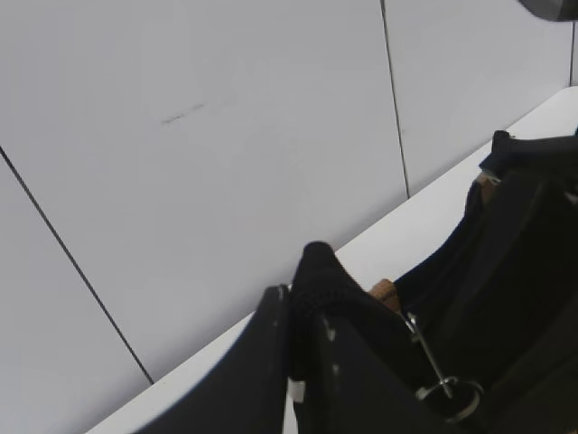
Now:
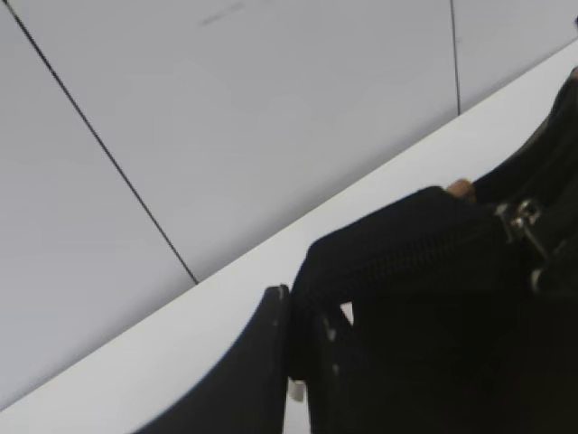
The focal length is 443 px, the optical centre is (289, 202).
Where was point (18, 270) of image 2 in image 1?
out of view
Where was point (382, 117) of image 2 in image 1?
[337, 201]
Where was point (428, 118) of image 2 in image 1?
[380, 201]
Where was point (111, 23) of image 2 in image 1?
[74, 125]
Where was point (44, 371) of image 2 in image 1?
out of view
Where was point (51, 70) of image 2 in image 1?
[12, 169]
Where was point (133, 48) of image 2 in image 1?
[95, 146]
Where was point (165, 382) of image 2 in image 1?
out of view
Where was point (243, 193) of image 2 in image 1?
[203, 280]
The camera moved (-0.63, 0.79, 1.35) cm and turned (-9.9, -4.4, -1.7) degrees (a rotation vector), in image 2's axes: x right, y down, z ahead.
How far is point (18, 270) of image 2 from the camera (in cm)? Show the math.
Match in image 1: out of view, so can't triangulate
Depth: about 39.2 cm
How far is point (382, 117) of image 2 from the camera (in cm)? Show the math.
Match in image 1: (337, 201)
Lens distortion: small
Corrected for the turn = (337, 201) rotated by (9.9, 4.4, 1.7) degrees = (374, 125)
Shift in x = 374 - 382 = -8 px, too small to triangulate
Depth: about 55.5 cm
